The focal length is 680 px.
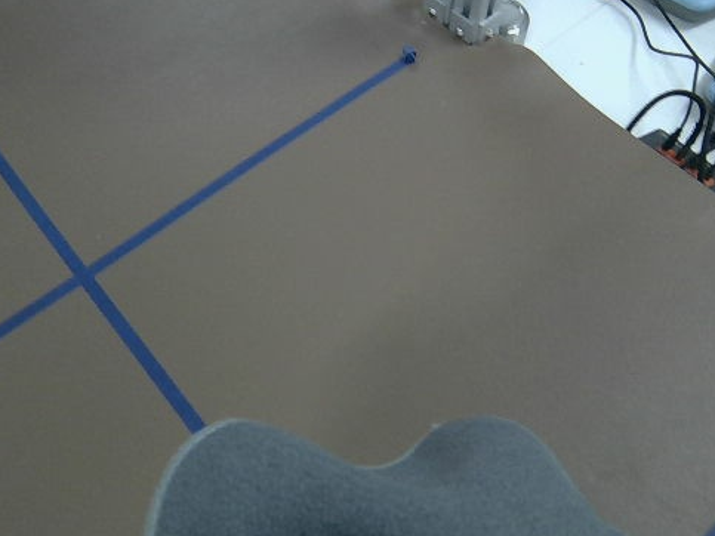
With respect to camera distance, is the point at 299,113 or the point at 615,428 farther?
the point at 299,113

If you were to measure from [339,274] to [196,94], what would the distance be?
0.215m

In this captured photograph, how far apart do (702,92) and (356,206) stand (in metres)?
0.415

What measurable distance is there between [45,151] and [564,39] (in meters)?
0.541

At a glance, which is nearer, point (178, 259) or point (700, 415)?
point (700, 415)

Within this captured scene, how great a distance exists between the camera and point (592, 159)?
0.539m

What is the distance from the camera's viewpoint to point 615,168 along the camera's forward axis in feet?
1.754

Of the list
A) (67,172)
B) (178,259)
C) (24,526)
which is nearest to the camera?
(24,526)

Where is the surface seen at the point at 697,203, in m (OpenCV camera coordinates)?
(0.256, -0.049, 0.519)

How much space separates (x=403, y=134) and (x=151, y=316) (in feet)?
0.795

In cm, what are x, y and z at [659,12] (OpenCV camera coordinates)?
(33.5, -28.4, 76.0)

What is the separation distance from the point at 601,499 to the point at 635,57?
0.504 m

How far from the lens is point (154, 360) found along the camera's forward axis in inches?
18.02

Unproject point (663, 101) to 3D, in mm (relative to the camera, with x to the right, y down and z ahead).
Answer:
(311, -169, 697)

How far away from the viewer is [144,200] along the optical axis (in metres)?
0.521

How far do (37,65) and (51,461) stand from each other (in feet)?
1.159

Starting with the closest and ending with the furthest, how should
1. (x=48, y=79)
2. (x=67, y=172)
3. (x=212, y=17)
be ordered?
(x=67, y=172) < (x=48, y=79) < (x=212, y=17)

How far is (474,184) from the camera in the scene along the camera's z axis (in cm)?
52.8

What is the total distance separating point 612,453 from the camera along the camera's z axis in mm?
428

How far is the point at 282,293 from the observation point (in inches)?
18.98

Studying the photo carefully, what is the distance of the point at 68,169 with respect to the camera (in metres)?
0.536

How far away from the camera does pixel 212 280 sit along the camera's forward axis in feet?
1.599
